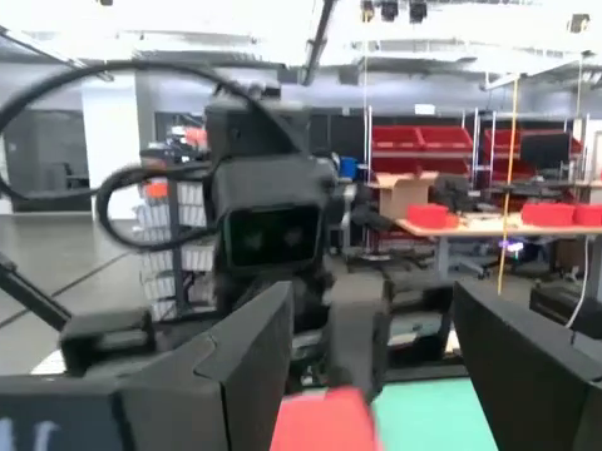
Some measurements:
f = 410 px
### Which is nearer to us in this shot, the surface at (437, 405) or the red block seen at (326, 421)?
The red block seen at (326, 421).

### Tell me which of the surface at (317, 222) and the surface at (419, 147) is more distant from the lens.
The surface at (419, 147).

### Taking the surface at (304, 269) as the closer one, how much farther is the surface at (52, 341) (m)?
2.393 metres.

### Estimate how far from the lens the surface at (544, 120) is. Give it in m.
3.942 metres.

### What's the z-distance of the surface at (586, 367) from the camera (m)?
0.057 metres.

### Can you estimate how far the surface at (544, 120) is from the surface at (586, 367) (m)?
4.729 metres.

